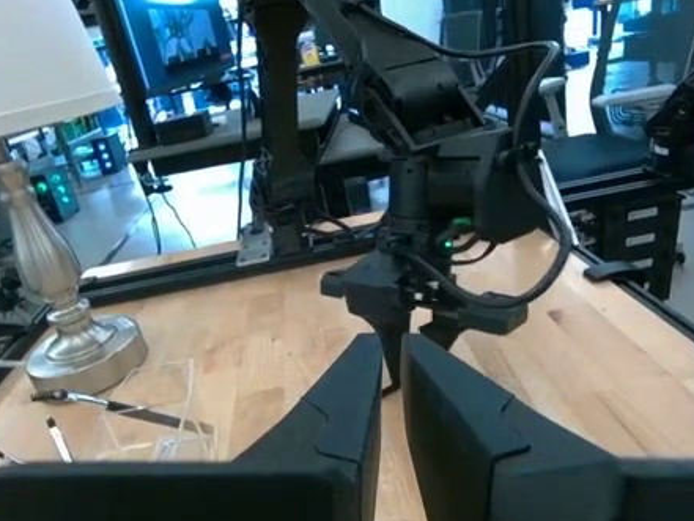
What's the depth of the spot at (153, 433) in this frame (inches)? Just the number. 18.4
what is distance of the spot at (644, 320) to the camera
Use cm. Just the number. 50.3
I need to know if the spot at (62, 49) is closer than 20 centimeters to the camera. No.
